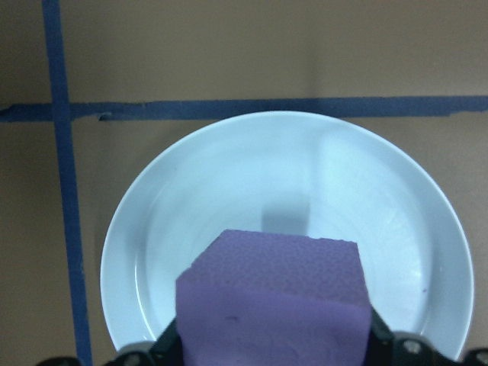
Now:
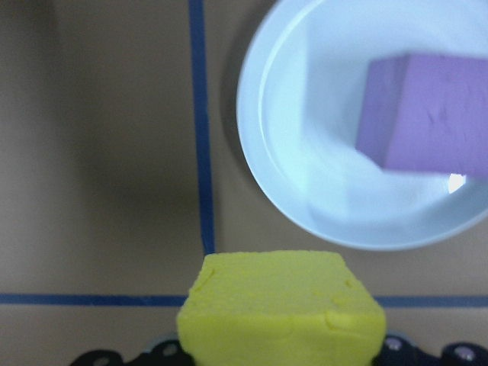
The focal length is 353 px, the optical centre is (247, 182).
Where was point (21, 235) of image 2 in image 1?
out of view
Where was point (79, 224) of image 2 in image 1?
out of view
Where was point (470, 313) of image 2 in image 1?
out of view
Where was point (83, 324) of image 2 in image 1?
out of view
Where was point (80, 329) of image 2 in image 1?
out of view
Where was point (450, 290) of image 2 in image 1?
out of view
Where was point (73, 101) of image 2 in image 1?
out of view
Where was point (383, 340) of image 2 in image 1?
on the gripper
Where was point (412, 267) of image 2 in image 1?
out of view
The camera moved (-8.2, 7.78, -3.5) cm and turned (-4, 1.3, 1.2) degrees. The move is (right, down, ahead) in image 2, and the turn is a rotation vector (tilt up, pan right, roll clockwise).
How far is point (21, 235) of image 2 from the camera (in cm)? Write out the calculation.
In image 1: out of view, so can't triangulate
Depth by eye ≈ 28.0 cm
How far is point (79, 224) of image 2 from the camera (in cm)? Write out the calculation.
In image 1: out of view, so can't triangulate
Depth by eye ≈ 27.2 cm
